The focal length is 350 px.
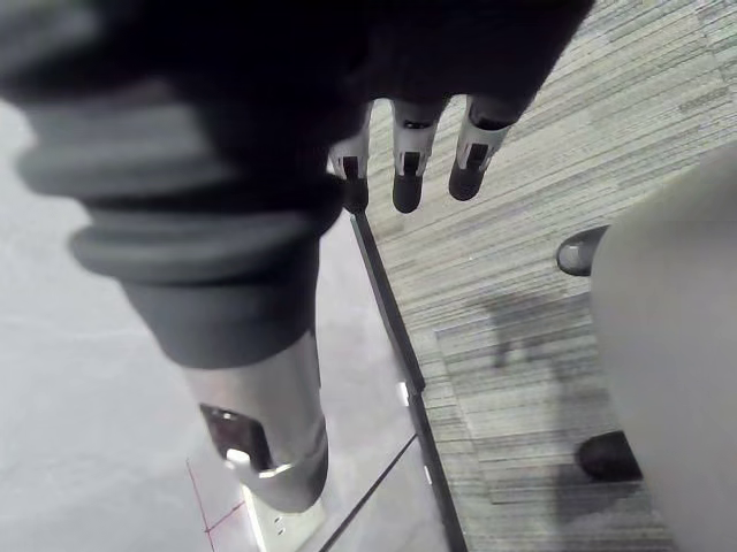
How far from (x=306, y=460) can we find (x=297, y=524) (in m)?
0.349

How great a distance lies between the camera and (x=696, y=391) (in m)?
0.131

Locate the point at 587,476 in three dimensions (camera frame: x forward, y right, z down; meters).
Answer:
(0.561, 0.369, 0.308)

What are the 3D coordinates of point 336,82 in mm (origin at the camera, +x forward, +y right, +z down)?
(46, -3, -28)

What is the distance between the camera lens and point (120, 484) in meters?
0.240

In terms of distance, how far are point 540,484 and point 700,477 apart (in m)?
0.564

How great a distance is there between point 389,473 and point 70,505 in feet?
1.361

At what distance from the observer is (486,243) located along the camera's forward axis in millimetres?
614

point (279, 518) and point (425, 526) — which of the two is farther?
point (425, 526)

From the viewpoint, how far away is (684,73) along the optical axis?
18.51 inches

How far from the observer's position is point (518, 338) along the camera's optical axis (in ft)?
1.960

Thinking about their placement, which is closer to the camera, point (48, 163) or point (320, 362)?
point (48, 163)

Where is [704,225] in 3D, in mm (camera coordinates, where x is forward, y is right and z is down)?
(135, 135, -24)

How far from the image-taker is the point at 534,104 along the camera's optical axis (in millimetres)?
564

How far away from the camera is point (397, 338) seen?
0.687m

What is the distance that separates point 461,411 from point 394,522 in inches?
9.35

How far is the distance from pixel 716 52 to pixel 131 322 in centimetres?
77.2

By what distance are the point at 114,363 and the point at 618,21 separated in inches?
30.05

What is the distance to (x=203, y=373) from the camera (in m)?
0.059

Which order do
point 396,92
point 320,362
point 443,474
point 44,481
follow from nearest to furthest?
point 396,92 < point 44,481 < point 320,362 < point 443,474

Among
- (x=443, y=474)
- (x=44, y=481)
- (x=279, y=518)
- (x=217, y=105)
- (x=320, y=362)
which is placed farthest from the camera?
(x=443, y=474)

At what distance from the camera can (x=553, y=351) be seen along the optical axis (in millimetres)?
573

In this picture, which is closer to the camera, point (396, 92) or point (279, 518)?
point (396, 92)
